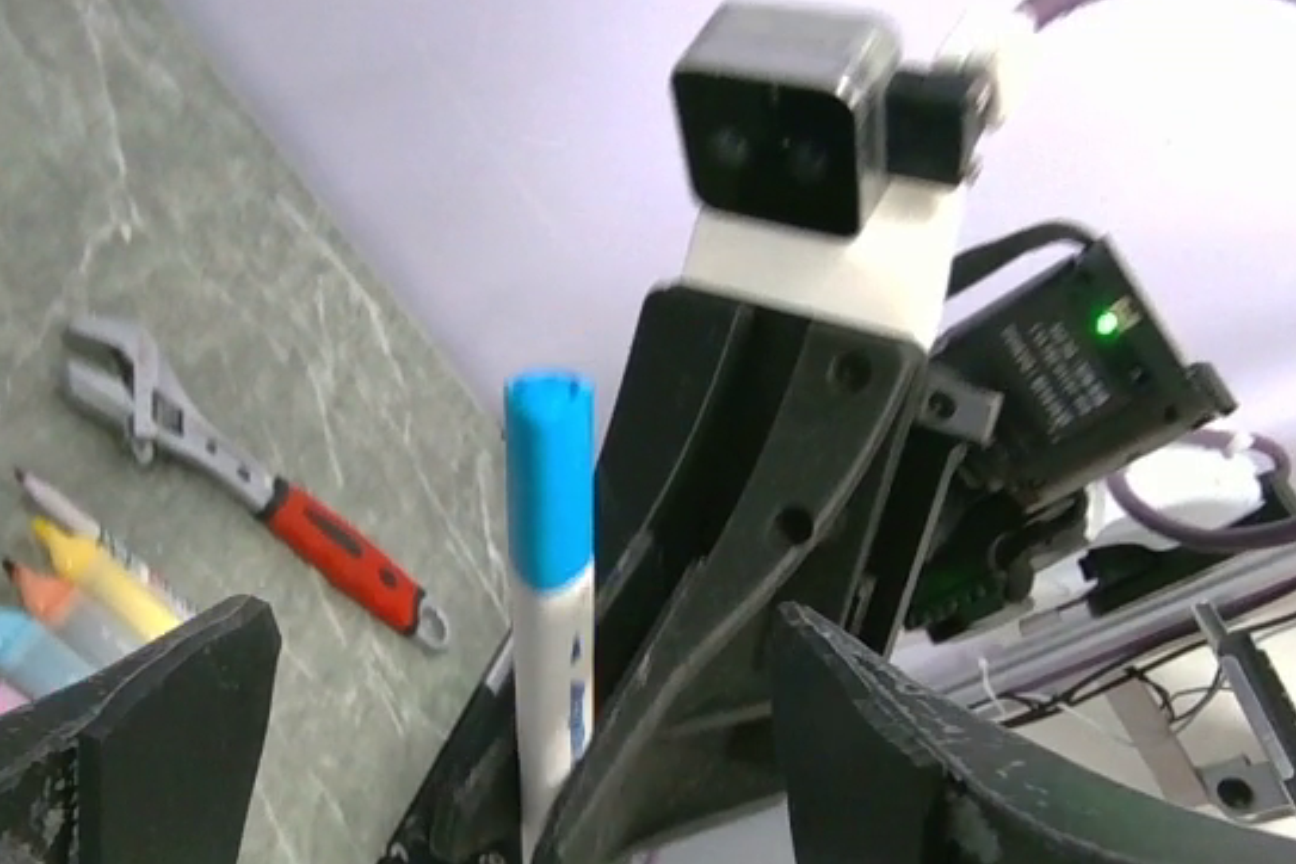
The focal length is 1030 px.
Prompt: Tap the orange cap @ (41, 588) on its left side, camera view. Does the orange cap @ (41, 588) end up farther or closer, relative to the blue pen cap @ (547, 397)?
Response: closer

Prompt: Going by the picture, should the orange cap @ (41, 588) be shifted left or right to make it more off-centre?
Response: left

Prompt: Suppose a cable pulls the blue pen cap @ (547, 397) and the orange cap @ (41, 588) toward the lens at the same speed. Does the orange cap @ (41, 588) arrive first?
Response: no

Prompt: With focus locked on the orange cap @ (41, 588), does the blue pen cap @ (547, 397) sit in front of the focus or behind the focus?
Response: in front of the focus

